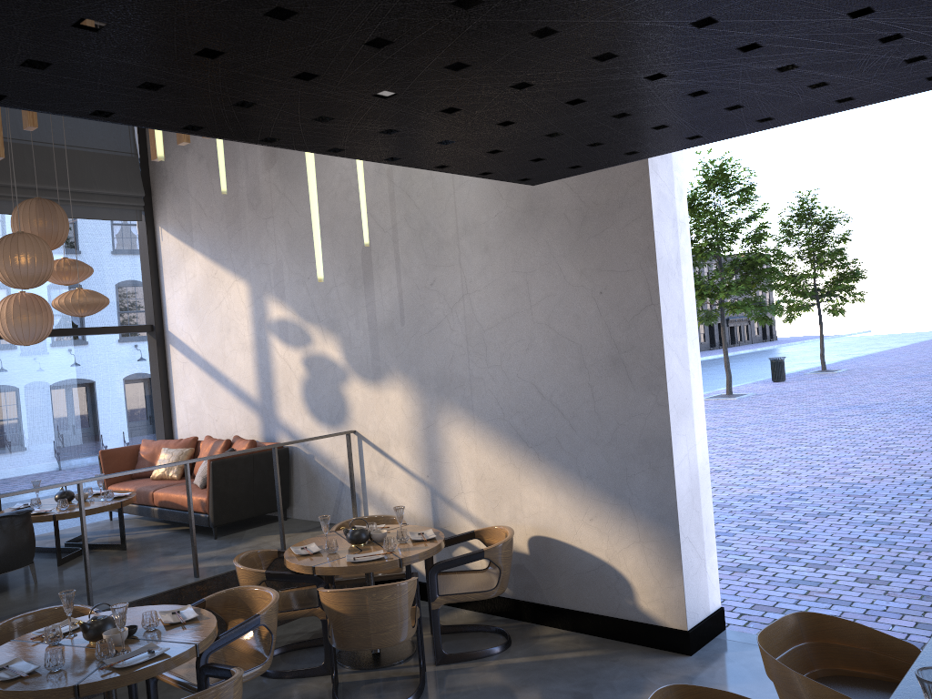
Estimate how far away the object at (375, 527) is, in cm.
594.3
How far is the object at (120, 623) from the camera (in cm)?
380.4
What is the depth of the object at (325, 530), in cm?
547.4
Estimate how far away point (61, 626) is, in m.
4.18
